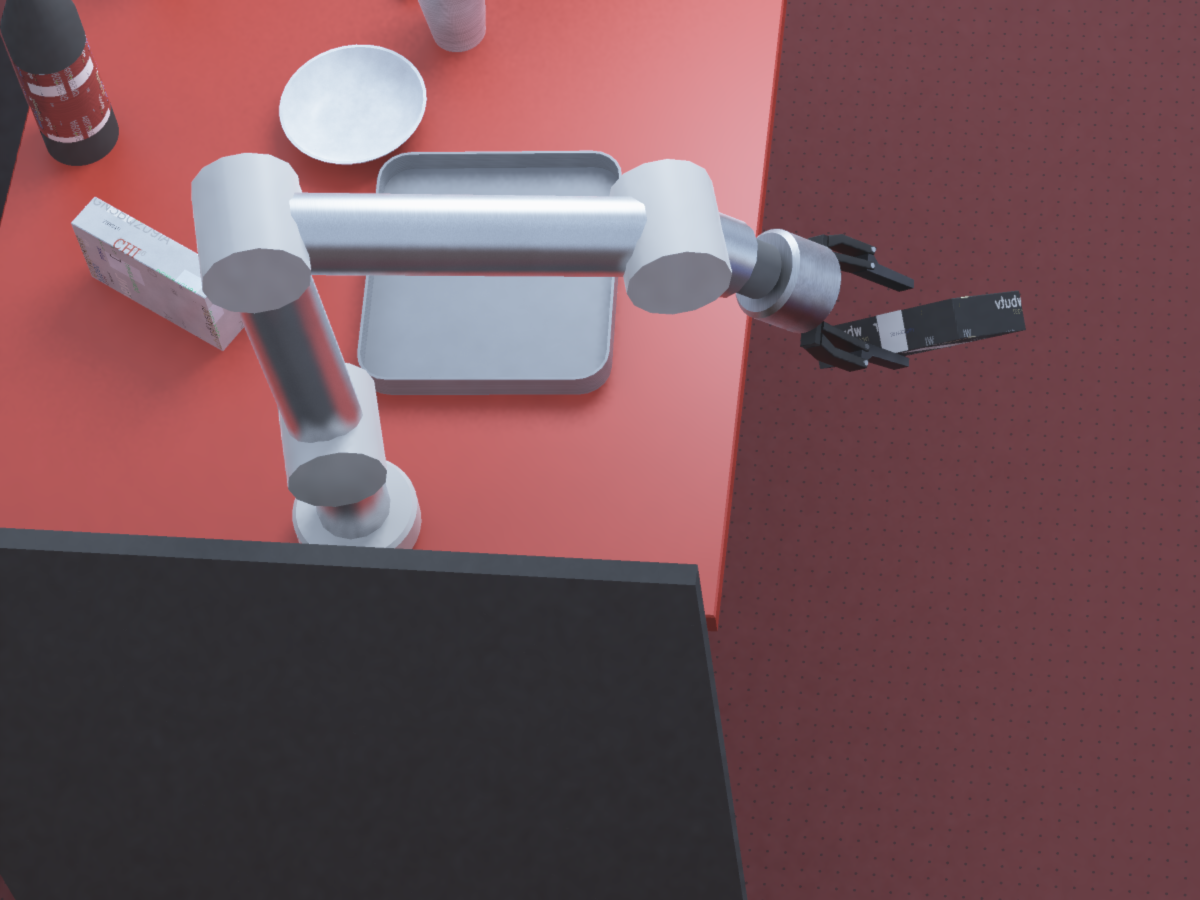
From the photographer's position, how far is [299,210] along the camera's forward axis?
109.24 inches

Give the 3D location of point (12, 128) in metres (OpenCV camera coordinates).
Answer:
(-0.754, -0.413, 4.408)

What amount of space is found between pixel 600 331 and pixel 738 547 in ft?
3.15

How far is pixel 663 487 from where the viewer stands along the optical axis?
3191 mm

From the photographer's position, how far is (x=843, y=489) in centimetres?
422.9

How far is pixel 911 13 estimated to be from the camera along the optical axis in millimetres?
4604

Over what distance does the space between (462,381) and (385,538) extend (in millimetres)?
187

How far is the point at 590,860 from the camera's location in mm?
3360

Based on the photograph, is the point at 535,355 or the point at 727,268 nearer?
the point at 727,268

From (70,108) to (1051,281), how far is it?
147.5cm

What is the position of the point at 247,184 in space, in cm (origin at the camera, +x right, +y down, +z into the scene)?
(-28.4, -21.4, 276.6)

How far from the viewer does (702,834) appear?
327.8 centimetres

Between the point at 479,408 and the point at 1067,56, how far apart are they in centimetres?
155.5

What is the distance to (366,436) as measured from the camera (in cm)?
302.5

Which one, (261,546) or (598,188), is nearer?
(261,546)

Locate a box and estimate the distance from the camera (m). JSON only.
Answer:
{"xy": [940, 324], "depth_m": 2.992}

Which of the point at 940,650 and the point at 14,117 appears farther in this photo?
the point at 14,117

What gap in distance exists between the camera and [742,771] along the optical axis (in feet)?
13.26
